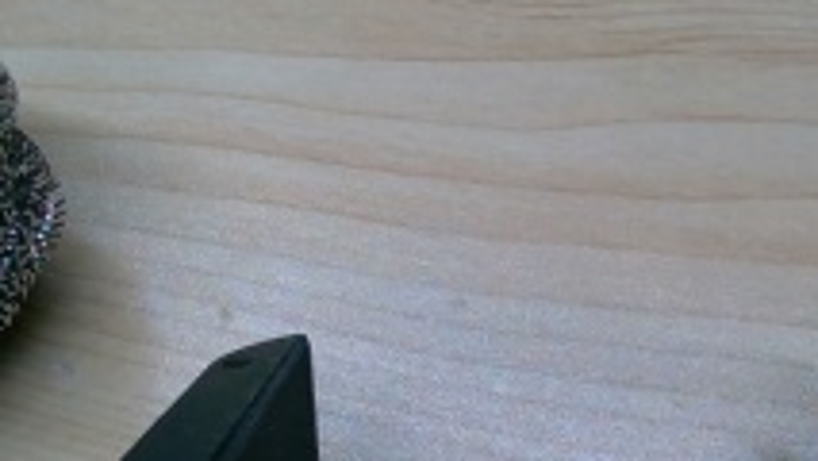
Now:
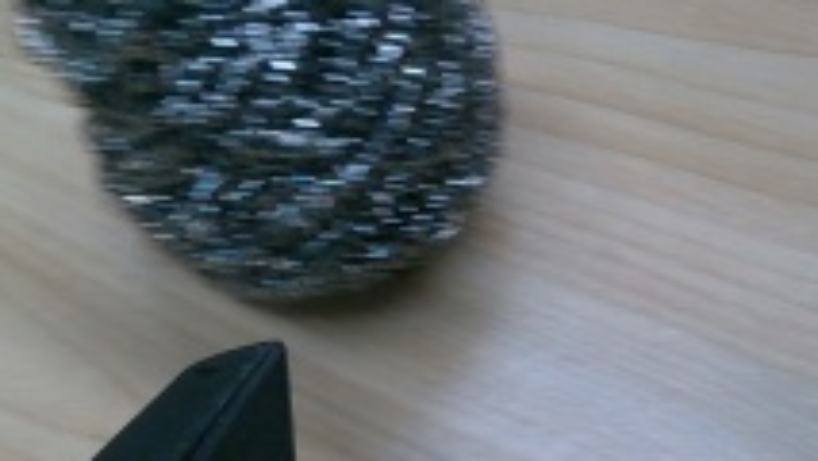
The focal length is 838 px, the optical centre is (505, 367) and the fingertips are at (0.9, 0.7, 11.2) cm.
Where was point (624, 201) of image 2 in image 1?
[250, 258]
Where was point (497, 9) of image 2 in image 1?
[105, 53]
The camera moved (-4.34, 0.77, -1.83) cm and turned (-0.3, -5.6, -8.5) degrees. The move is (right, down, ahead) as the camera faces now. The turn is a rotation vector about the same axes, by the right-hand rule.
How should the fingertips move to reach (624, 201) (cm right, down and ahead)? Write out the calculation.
In image 1: (250, 258)
Lens distortion: small
With the camera's turn undone = (250, 258) rotated by (0.3, 5.6, 8.5) degrees = (355, 226)
Parallax in x = 355 - 624 = -269 px
Pixels from centre = 355 - 505 = -150 px
Depth = (focal length · move right - pixels from centre · move ahead) / parallax = (838 · (-4.34) - (-150) · (-1.83)) / (-269) = (-3636.92 - 274.5) / (-269) = -3911.42 / (-269) = 14.5 cm
Right of the camera = (x - centre x) · depth / focal length = (624 - 505) · 14.5 / 838 = 2.1 cm
Down from the camera = (y - centre y) · depth / focal length = (201 - 367) · 14.5 / 838 = -2.9 cm
Offset = (right, down, depth) - fingertips = (2.1, -2.9, 14.5) - (0.9, 0.7, 11.2) = (1.2, -3.6, 3.3) cm
Is that point where the fingertips would close? no
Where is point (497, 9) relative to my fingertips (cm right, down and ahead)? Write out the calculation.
In image 1: (105, 53)
Lens distortion: small
With the camera's turn undone = (105, 53) rotated by (0.3, 5.6, 8.5) degrees = (249, 12)
Parallax in x = 249 - 497 = -248 px
Pixels from centre = 249 - 505 = -256 px
Depth = (focal length · move right - pixels from centre · move ahead) / parallax = (838 · (-4.34) - (-256) · (-1.83)) / (-248) = (-3636.92 - 468.48) / (-248) = -4105.4 / (-248) = 16.6 cm
Right of the camera = (x - centre x) · depth / focal length = (497 - 505) · 16.6 / 838 = -0.2 cm
Down from the camera = (y - centre y) · depth / focal length = (9 - 367) · 16.6 / 838 = -7.1 cm
Offset = (right, down, depth) - fingertips = (-0.2, -7.1, 16.6) - (0.9, 0.7, 11.2) = (-1.1, -7.8, 5.4) cm
Is that point where the fingertips would close? no
